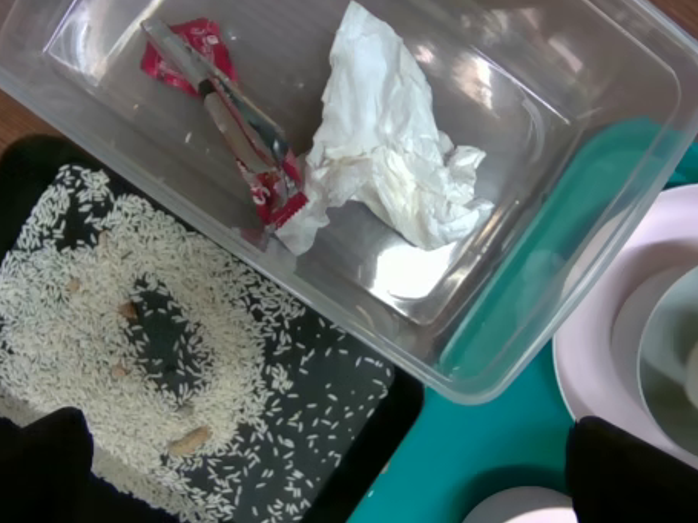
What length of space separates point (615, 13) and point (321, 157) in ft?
0.47

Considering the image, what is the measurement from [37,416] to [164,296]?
0.377 feet

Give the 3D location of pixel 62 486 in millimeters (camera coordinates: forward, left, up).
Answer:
(84, 50, -39)

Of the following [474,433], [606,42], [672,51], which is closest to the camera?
[672,51]

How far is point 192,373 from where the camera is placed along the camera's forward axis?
1.026 feet

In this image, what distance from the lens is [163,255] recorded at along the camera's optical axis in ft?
1.00

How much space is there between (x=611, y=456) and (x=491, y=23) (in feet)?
0.91

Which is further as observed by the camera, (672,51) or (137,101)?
(137,101)

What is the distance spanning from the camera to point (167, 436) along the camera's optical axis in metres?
0.32

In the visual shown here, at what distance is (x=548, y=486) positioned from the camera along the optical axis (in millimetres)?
332

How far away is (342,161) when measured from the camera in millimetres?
260

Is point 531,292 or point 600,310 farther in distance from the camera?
point 600,310

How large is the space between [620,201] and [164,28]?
246 millimetres

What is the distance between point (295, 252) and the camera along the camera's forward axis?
277 mm

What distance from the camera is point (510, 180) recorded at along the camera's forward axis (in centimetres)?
31.1

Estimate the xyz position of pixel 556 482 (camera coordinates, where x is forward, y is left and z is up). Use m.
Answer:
(0.332, -0.137, -0.146)

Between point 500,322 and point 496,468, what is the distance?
0.369 ft

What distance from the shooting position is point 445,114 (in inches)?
12.00

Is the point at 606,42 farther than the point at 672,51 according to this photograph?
Yes

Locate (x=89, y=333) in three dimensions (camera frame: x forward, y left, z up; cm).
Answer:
(30.7, 16.4, -4.6)

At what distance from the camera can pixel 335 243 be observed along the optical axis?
0.31 m

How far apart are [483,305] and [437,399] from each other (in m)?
0.07

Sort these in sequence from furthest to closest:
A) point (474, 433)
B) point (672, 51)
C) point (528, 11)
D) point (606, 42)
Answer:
1. point (474, 433)
2. point (528, 11)
3. point (606, 42)
4. point (672, 51)
